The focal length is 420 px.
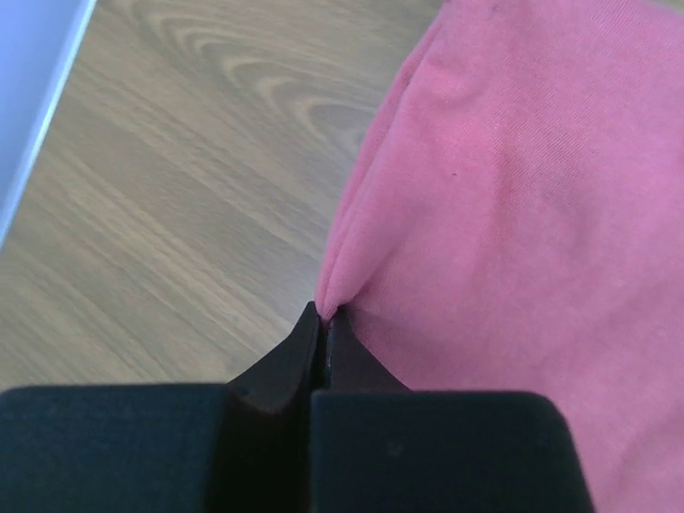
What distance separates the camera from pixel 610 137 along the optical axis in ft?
0.474

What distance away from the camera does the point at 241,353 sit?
21.1 cm

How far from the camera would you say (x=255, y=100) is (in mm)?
196

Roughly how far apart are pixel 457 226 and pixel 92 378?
22.9 cm

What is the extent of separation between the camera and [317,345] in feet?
0.344

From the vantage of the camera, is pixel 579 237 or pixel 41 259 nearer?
pixel 579 237

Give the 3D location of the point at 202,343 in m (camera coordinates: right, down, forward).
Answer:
(-0.074, 0.043, 0.218)

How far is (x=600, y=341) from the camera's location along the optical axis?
150mm

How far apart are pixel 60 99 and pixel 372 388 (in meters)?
0.259

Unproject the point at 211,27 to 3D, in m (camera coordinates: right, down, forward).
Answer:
(-0.065, -0.113, 0.201)

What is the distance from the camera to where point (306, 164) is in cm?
19.1

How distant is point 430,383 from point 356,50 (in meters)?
0.143

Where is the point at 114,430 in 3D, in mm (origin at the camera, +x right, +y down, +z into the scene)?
(-17, 13, 31)

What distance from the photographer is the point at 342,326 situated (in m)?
0.120

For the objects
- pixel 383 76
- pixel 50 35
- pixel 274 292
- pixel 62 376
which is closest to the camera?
pixel 383 76

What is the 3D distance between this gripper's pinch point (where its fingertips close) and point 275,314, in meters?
0.060

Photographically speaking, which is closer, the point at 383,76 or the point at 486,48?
the point at 486,48

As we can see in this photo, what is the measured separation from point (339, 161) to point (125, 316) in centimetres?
15.0

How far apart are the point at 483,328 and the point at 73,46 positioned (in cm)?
26.1

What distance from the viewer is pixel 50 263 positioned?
0.250 metres

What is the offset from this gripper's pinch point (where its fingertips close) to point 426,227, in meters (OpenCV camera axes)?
(0.037, -0.032, 0.007)

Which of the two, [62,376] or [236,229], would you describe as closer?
[236,229]

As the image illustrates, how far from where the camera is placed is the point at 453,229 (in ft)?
0.514

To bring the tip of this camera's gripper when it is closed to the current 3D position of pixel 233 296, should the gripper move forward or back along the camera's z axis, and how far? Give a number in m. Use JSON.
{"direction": "forward", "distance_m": 0.060}

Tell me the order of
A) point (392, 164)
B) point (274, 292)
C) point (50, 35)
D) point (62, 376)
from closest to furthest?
point (392, 164) < point (274, 292) < point (50, 35) < point (62, 376)

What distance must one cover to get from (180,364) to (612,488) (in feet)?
0.662

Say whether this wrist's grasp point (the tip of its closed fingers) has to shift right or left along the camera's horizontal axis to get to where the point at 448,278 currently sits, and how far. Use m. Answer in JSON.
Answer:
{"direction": "right", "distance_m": 0.046}
